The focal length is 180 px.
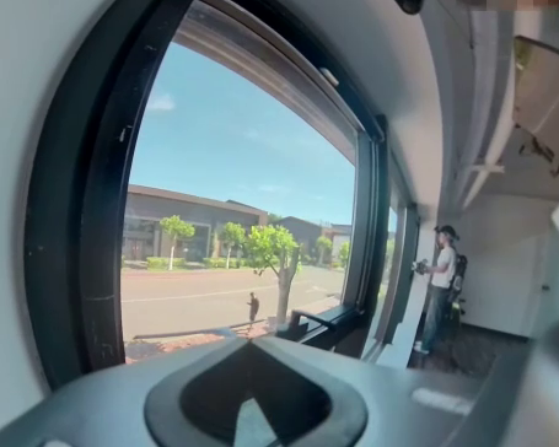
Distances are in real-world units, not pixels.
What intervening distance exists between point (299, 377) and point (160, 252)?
30.8cm

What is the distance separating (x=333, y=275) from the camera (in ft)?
2.283

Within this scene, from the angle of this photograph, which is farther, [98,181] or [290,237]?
[290,237]

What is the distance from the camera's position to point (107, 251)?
138 mm

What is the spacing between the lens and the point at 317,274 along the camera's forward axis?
2.029 feet

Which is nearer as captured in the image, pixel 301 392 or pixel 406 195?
pixel 301 392

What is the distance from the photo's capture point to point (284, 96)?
0.498 m

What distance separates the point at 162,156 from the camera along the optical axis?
0.287m

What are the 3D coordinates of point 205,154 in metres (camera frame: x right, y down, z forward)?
(-0.144, -0.144, 0.352)

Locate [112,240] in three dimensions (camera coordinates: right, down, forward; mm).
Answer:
(-167, 12, 142)

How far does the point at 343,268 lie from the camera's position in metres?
0.750

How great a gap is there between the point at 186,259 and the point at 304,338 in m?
0.333

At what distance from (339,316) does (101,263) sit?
2.097ft

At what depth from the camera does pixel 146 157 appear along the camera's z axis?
265 millimetres

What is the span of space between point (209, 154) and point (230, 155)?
2.01 inches

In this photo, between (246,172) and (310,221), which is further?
(310,221)

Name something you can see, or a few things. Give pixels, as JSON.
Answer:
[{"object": "person", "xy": [442, 286]}, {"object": "glass", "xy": [222, 225]}]

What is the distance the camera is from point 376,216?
70.9cm
